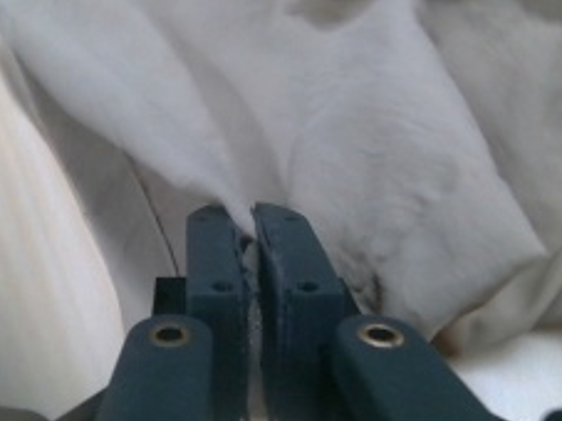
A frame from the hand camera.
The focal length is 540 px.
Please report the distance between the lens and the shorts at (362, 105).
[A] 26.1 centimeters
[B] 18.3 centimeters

[B]

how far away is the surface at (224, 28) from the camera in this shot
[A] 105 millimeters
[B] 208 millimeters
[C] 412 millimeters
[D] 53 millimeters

[B]

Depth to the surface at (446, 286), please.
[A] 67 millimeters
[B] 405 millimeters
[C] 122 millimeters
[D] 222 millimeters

[C]

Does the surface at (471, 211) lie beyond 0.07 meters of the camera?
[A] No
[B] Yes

[B]

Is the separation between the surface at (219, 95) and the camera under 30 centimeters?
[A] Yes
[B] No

[A]

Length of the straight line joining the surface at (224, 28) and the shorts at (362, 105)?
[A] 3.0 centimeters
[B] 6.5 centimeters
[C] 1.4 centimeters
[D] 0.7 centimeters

[B]

